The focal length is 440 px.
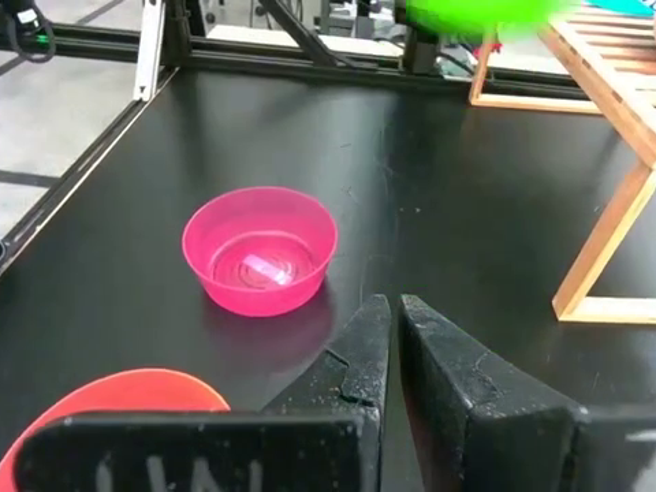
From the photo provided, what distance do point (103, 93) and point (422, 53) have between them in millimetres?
2260

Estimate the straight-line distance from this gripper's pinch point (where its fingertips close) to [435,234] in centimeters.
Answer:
34.6

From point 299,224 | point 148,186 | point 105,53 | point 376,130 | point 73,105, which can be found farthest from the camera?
point 73,105

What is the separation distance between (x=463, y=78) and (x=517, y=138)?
0.16m

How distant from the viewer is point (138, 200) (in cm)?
46.9

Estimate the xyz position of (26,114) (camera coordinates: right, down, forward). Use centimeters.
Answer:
(-146.3, -64.3, 225.6)

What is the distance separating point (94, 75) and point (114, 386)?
280.7 cm

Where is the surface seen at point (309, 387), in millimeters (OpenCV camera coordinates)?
(-3, 20, 64)

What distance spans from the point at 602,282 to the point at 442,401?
397 mm

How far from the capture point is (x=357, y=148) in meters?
0.55

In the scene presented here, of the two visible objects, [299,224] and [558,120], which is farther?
[558,120]

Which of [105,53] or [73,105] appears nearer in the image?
[105,53]

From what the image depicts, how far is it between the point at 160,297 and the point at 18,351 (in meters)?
0.10

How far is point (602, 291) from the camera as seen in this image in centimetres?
38.1

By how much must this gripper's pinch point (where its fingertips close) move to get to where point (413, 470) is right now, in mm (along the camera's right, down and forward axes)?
(36, 123, 169)

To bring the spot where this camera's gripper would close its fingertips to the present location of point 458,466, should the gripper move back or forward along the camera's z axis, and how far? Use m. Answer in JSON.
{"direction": "back", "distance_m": 0.046}

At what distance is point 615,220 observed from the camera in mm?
293

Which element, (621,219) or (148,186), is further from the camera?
(148,186)

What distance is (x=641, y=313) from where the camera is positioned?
362mm

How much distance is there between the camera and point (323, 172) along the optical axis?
0.51m

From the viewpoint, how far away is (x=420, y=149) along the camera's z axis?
0.56 meters

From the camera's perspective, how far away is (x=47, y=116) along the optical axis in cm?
225.0

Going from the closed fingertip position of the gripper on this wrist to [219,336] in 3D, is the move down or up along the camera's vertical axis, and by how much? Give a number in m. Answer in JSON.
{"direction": "down", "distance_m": 0.052}

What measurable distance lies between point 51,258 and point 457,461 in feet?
1.42

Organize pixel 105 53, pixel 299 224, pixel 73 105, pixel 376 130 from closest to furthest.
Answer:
1. pixel 299 224
2. pixel 376 130
3. pixel 105 53
4. pixel 73 105

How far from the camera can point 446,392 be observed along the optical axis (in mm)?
66

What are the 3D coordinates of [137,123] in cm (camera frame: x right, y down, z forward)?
(-24.1, -15.5, 58.1)
